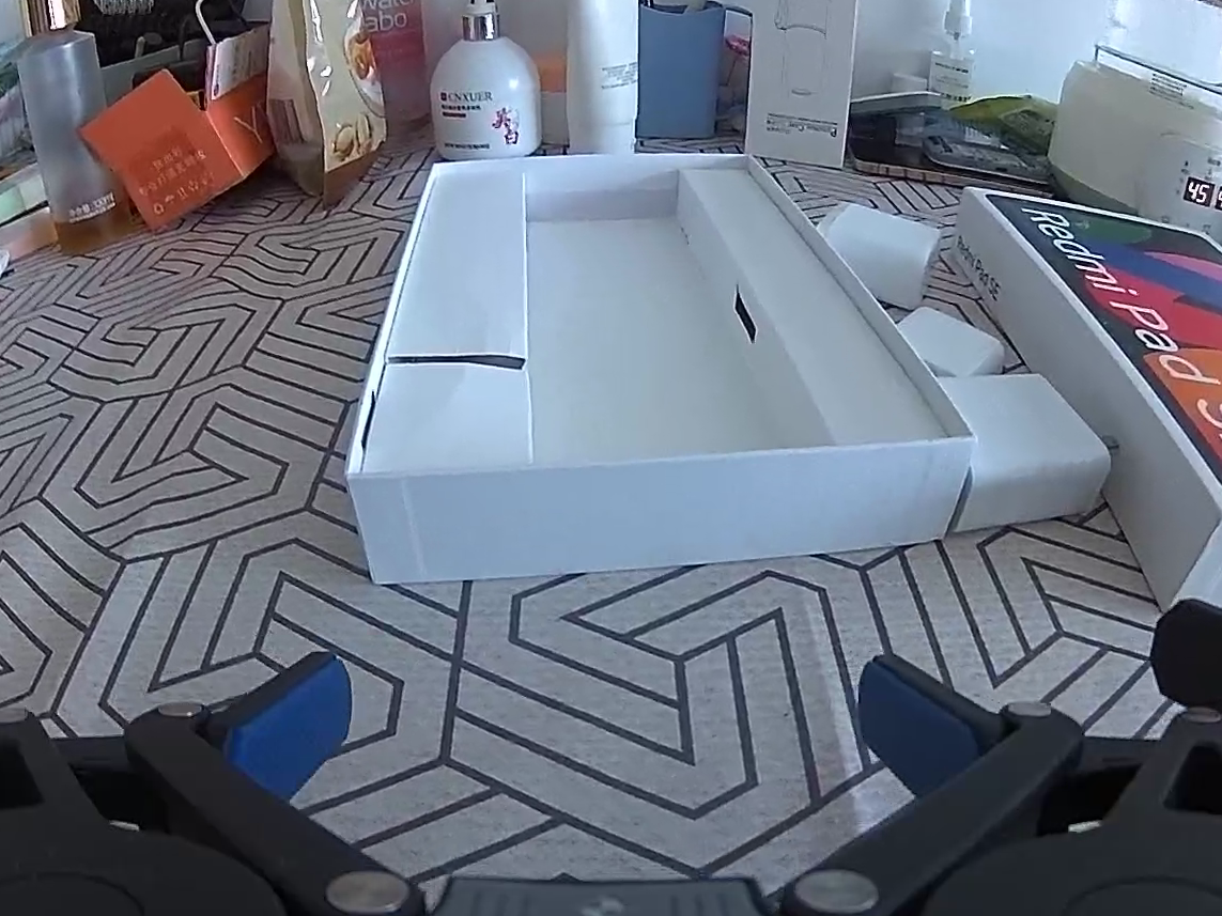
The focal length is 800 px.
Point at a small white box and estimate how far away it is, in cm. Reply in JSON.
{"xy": [628, 361], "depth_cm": 30.1}
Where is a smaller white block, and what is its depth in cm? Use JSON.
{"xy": [1037, 463], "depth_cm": 21.7}
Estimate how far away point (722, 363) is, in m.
0.298
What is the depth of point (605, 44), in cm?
45.8
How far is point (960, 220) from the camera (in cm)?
38.2
